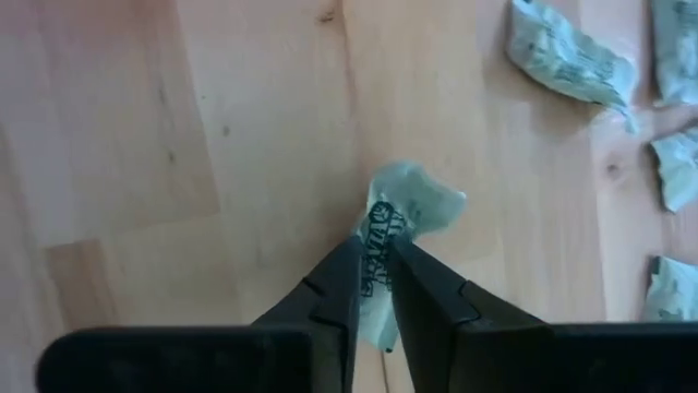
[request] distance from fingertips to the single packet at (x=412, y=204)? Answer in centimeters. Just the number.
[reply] 1.8
